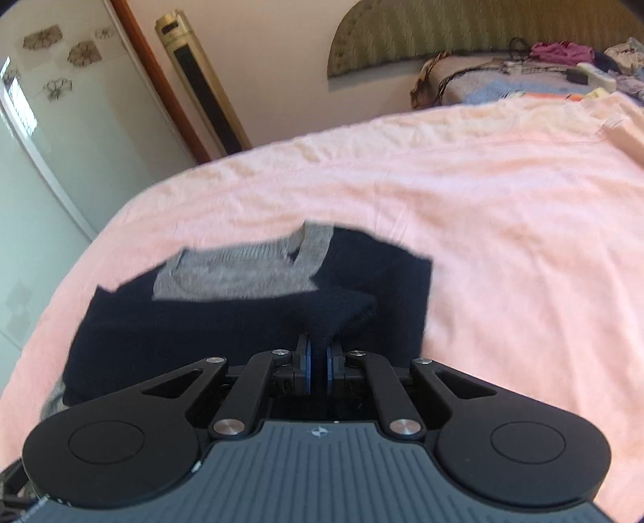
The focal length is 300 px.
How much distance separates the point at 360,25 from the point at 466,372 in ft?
3.852

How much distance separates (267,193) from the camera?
1.195 feet

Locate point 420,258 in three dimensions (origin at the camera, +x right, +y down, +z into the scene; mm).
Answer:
(69, -7, 196)

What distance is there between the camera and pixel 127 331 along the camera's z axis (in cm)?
24.2

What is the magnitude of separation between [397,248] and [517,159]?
0.178 metres

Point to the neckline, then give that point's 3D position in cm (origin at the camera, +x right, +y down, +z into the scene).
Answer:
[242, 273], at (-7.0, 0.4, 26.7)

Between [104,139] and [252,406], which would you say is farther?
[104,139]

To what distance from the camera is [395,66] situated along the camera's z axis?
93.4cm

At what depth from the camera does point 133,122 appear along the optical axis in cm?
98.1

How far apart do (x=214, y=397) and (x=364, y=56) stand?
47.25 inches

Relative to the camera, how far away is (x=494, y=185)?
0.753ft

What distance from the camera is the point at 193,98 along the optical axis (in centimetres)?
94.2

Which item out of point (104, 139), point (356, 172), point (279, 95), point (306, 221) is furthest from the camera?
point (279, 95)

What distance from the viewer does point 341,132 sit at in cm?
44.6

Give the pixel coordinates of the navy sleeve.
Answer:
(338, 314)

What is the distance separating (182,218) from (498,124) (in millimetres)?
471

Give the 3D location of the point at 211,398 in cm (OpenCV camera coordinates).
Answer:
(-2.9, 3.5, 7.3)

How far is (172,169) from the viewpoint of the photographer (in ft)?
3.997

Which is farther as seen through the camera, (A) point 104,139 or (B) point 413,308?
(A) point 104,139
